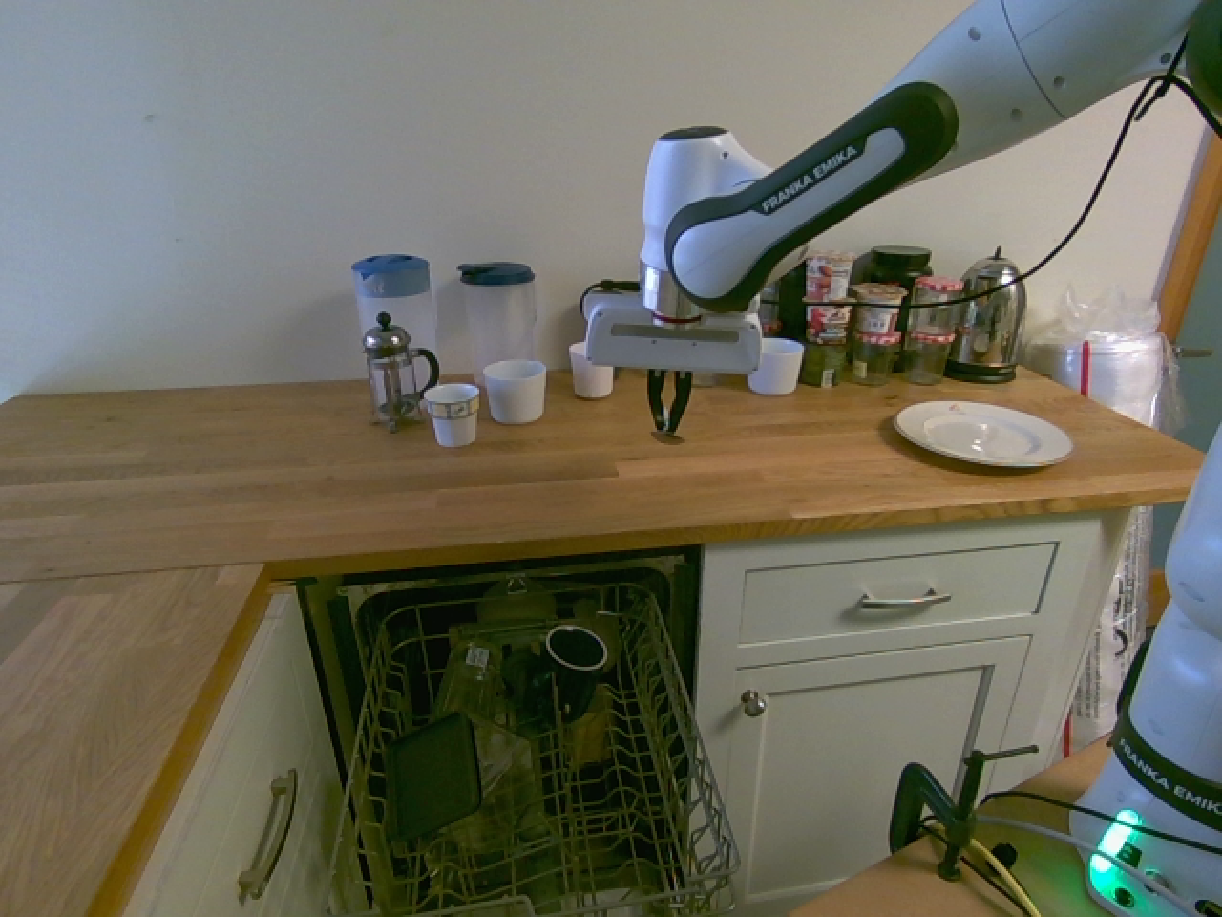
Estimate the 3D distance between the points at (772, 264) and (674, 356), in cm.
23.4
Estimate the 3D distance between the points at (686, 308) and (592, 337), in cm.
11.5
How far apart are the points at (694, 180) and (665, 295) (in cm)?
11.8
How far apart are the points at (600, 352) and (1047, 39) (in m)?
0.493
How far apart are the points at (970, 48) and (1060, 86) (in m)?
0.066
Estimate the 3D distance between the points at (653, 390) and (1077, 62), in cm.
50.1
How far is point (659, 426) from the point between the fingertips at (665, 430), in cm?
1.8
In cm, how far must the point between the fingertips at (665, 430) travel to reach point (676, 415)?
3.4
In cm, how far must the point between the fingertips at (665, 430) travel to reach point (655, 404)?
4.7
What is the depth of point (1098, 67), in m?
0.511
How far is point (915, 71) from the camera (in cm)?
55.7
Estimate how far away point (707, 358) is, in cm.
85.9
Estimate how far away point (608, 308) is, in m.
0.834
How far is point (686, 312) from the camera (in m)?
0.804
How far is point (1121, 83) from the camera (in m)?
0.523
